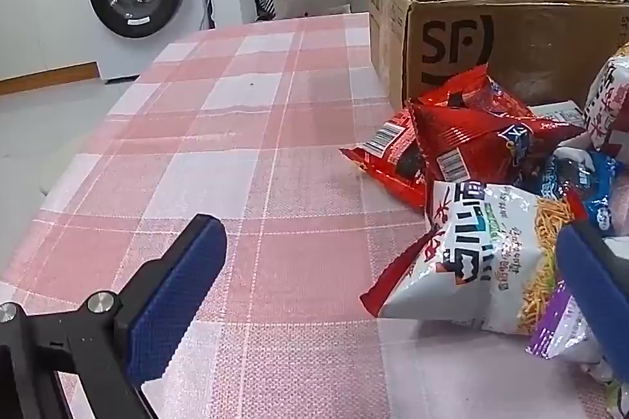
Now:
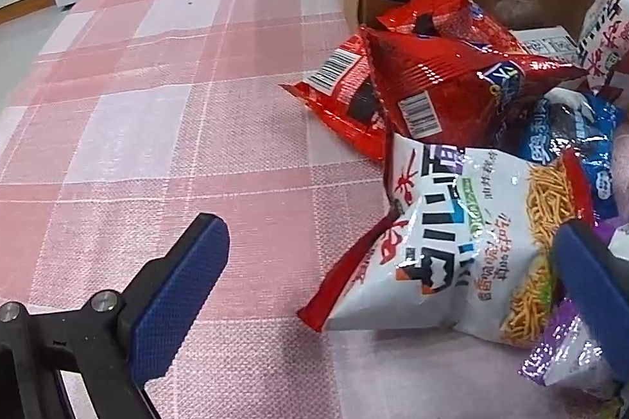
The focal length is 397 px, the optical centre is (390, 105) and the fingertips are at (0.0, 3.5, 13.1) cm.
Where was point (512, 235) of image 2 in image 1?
[523, 241]
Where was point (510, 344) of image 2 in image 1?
[527, 333]
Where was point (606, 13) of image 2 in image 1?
[603, 83]
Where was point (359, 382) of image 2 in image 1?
[403, 368]
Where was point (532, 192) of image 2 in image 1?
[539, 216]
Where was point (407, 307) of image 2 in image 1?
[444, 297]
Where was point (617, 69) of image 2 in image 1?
[614, 128]
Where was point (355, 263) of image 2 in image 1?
[404, 266]
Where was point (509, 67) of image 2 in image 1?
[521, 127]
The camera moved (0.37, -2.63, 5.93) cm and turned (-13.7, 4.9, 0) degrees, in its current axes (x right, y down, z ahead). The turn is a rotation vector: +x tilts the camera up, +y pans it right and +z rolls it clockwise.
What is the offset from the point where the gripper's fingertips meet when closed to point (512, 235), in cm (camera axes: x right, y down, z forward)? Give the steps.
Same point in image 1: (523, 241)
Lens distortion: large, but it has little effect on this depth
With the camera's turn undone = (523, 241) rotated by (13.7, -4.9, 0) degrees = (481, 139)
Disparity in y = 139 - 235 = -96 px
Pixels from centre = 139 - 105 = 34 px
Depth = (focal length × move down - pixels from centre × move ahead) / disparity = (397 × (-2.63) - 34 × 5.93) / (-96) = (-1044.11 - 201.62) / (-96) = -1245.73 / (-96) = 13.0 cm
Right of the camera ≈ 4.3 cm
Down from the camera ≈ 4.5 cm
From the fingertips = (right, down, depth) - fingertips = (4.3, 4.5, 13.0) - (0.0, 3.5, 13.1) = (4.3, 1.0, -0.1) cm
Between the fingers? maybe
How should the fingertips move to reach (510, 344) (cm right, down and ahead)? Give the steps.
Same point in image 1: (527, 333)
Lens distortion: large, but it has little effect on this depth
With the camera's turn undone = (527, 333) rotated by (13.7, -4.9, 0) degrees = (479, 216)
Disparity in y = 216 - 344 = -128 px
Pixels from centre = 216 - 105 = 111 px
Depth = (focal length × move down - pixels from centre × move ahead) / disparity = (397 × (-2.63) - 111 × 5.93) / (-128) = (-1044.11 - 658.23) / (-128) = -1702.34 / (-128) = 13.3 cm
Right of the camera ≈ 4.8 cm
Down from the camera ≈ 9.6 cm
From the fingertips = (right, down, depth) - fingertips = (4.8, 9.6, 13.3) - (0.0, 3.5, 13.1) = (4.8, 6.1, 0.2) cm
Between the fingers? no
